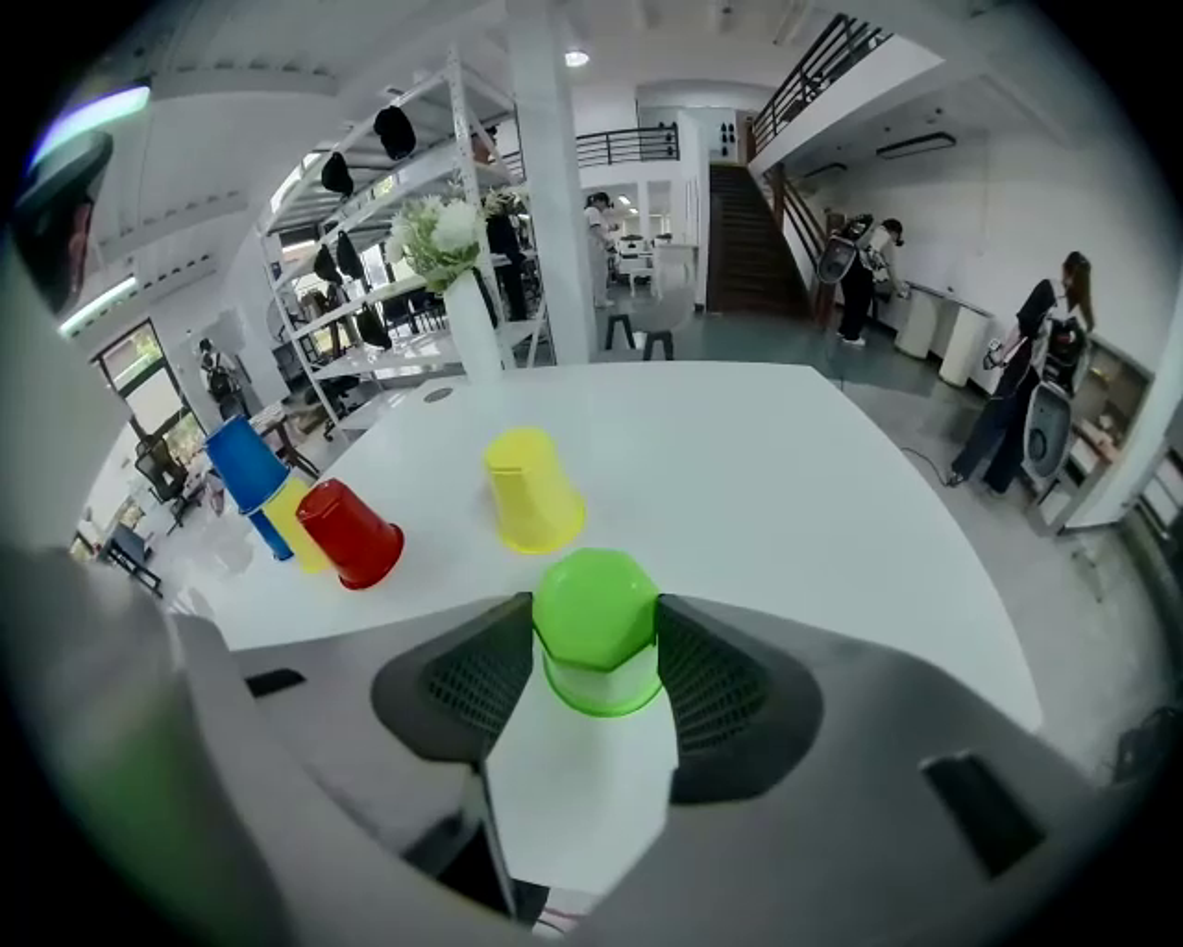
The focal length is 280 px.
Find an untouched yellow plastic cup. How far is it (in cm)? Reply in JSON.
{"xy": [540, 507], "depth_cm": 19.3}
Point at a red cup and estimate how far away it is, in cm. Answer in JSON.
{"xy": [355, 537], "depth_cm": 17.4}
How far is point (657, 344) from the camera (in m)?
1.246
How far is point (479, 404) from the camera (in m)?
0.428
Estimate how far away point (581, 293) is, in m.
1.402
